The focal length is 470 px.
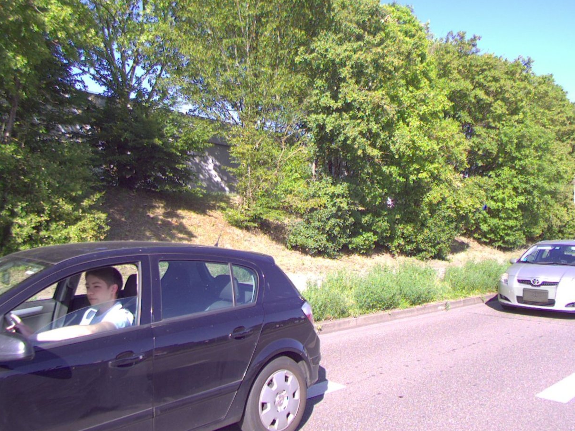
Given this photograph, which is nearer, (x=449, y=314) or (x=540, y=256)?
(x=449, y=314)

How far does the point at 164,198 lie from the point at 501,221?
18040 mm

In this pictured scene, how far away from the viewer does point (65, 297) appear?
3.79m

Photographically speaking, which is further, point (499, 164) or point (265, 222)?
point (499, 164)

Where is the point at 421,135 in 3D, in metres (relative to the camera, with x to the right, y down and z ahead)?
(4.10, -2.37, 15.21)

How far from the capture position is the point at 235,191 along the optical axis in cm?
1916

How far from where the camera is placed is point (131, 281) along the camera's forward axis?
3.07 m

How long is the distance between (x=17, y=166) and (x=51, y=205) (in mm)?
2359

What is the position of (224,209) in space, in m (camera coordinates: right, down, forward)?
(-2.21, -0.20, 16.11)

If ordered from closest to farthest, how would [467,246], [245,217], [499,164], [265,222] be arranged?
[245,217], [265,222], [467,246], [499,164]

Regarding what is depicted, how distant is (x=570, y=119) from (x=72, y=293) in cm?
3743

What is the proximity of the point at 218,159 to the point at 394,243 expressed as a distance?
2692cm

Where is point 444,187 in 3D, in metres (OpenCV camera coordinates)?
(5.99, -1.04, 18.84)

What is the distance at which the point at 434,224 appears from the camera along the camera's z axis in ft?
62.1

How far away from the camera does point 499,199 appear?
25938mm

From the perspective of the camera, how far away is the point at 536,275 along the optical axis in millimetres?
9818

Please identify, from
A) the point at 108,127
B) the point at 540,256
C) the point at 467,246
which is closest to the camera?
the point at 540,256

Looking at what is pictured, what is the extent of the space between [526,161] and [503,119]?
9.13 ft

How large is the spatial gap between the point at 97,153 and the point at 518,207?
22.0 meters

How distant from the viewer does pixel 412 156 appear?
1620cm

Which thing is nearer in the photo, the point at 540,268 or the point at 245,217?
the point at 540,268

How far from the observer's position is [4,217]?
878 cm

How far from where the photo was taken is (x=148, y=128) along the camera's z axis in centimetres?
1348
